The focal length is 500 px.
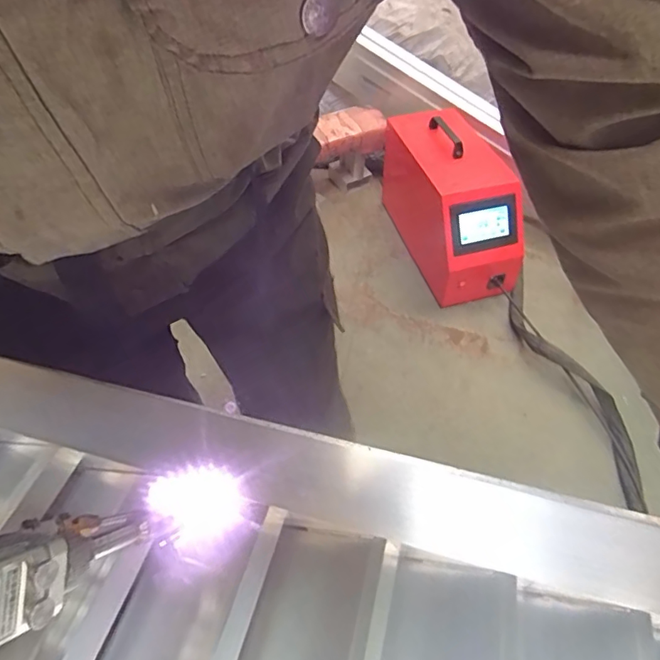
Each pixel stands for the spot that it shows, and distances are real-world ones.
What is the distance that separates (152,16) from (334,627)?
0.33m

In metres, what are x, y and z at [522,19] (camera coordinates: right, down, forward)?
(0.071, -0.114, 0.161)

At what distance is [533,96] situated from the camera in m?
0.19

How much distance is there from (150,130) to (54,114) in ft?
0.15

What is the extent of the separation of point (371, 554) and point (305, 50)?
292 millimetres

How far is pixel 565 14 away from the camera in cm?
14.6

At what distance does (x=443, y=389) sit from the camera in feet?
4.30

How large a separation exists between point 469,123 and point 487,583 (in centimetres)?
146.7

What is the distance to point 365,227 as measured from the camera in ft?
5.65

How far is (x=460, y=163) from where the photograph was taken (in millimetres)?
1373

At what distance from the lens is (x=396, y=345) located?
1428 millimetres

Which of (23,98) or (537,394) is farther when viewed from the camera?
(537,394)

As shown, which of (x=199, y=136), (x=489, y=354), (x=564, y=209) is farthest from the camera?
(x=489, y=354)

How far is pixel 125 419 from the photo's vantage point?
0.39 m

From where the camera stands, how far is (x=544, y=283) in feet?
4.89

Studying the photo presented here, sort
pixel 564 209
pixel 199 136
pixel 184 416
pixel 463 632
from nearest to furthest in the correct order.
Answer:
pixel 564 209
pixel 199 136
pixel 463 632
pixel 184 416

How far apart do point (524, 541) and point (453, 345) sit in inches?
42.90

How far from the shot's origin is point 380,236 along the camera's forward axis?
1707mm

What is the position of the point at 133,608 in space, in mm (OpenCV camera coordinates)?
(-116, 163, 340)

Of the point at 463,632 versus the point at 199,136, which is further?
the point at 463,632

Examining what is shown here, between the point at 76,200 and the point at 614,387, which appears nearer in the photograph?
the point at 76,200

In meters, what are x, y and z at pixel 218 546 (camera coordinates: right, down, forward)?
(-0.071, 0.137, 0.358)

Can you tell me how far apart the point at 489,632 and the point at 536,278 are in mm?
1354
